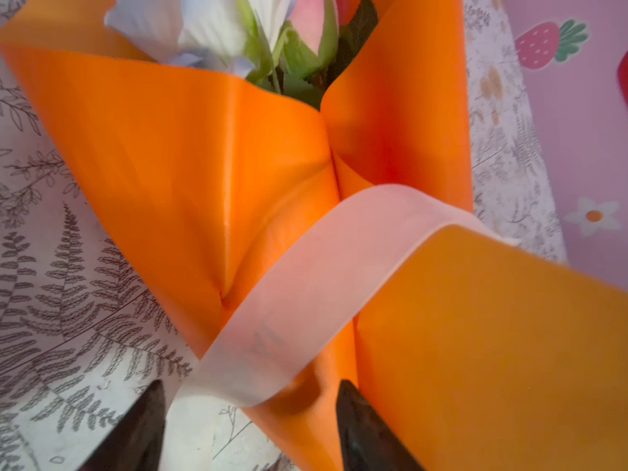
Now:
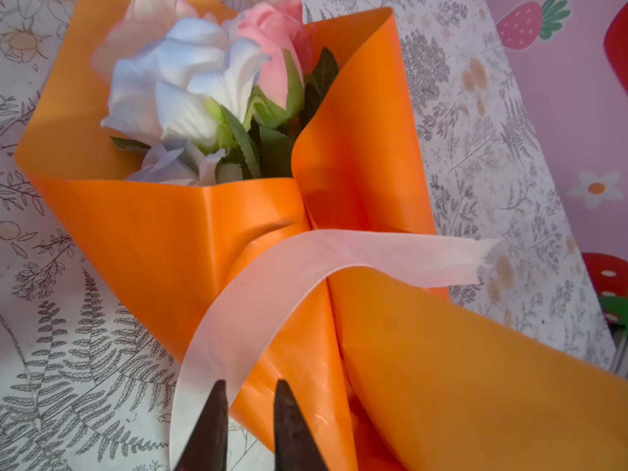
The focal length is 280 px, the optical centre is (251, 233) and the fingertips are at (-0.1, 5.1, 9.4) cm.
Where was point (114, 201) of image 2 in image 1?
[110, 86]
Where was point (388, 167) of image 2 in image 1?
[433, 125]
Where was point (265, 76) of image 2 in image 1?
[300, 11]
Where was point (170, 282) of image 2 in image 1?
[170, 214]
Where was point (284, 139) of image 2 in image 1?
[312, 90]
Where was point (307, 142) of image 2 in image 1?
[340, 92]
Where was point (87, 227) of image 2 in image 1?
[72, 123]
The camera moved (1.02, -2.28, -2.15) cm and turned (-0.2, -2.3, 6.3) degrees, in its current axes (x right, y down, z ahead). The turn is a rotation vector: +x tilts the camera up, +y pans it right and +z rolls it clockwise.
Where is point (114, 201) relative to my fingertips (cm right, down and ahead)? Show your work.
Match in image 1: (110, 86)
Lens distortion: small
With the camera's turn undone = (110, 86) rotated by (0.2, 2.3, -6.3) degrees = (109, 103)
Disparity in y = 103 − 201 = -98 px
Pixels from centre = 103 − 233 = -130 px
Depth = (focal length × move down − pixels from centre × move ahead) ÷ disparity = (280 × (-2.28) − (-130) × (-2.15)) ÷ (-98) = (-638.4 − 279.5) ÷ (-98) = -917.9 ÷ (-98) = 9.4 cm
Right of the camera = (x − centre x) × depth ÷ focal length = (114 − 251) × 9.4 ÷ 280 = -4.6 cm
Down from the camera = (y − centre y) × depth ÷ focal length = (201 − 233) × 9.4 ÷ 280 = -1.1 cm
From the fingertips = (right, down, depth) − fingertips = (-4.6, -1.1, 9.4) − (-0.1, 5.1, 9.4) = (-4.5, -6.2, 0.0) cm
Between the fingers? no
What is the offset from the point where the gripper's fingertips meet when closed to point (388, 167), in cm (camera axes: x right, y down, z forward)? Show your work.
Match in image 1: (433, 125)
Lens distortion: small
With the camera's turn undone = (433, 125) rotated by (0.2, 2.3, -6.3) degrees = (436, 100)
Disparity in y = 100 − 167 = -67 px
Pixels from centre = 100 − 233 = -133 px
Depth = (focal length × move down − pixels from centre × move ahead) ÷ disparity = (280 × (-2.28) − (-133) × (-2.15)) ÷ (-67) = (-638.4 − 285.95) ÷ (-67) = -924.35 ÷ (-67) = 13.8 cm
Right of the camera ≈ 6.7 cm
Down from the camera ≈ -3.0 cm
From the fingertips = (right, down, depth) − fingertips = (6.7, -3.0, 13.8) − (-0.1, 5.1, 9.4) = (6.8, -8.1, 4.4) cm
Between the fingers? no
